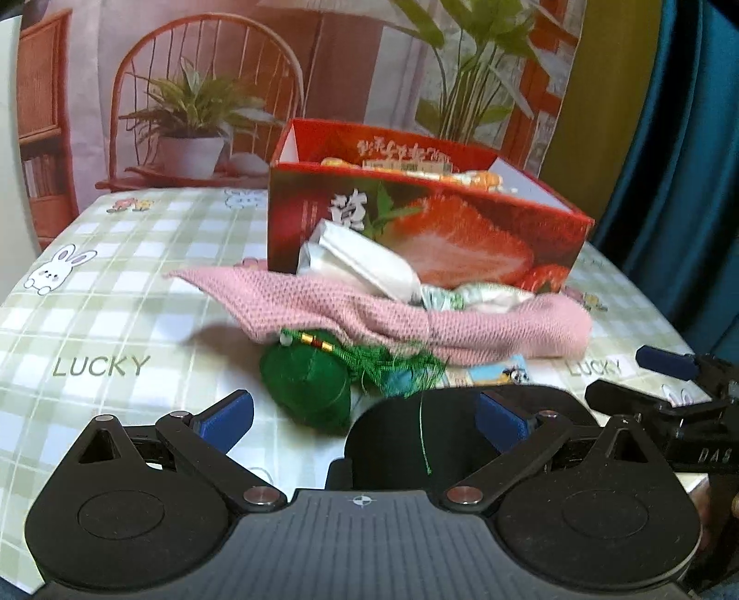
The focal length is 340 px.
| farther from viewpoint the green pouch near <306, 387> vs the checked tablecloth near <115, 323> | checked tablecloth |
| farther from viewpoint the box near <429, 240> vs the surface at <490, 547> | box near <429, 240> |
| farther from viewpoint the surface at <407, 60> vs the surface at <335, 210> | surface at <407, 60> |
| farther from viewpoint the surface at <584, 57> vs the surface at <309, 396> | surface at <584, 57> |
